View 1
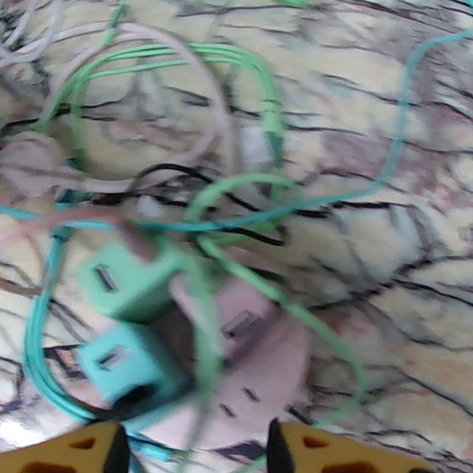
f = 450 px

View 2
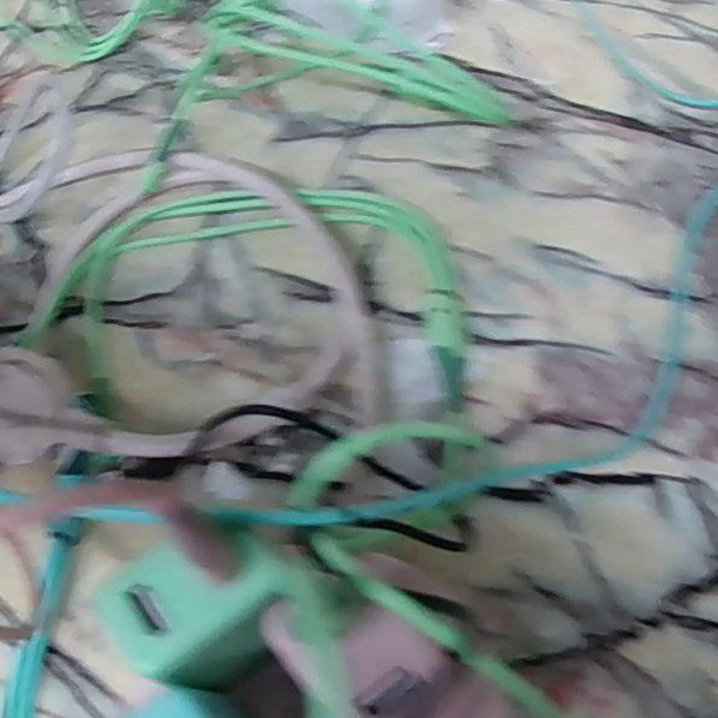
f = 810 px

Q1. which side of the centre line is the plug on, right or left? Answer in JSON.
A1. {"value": "left"}

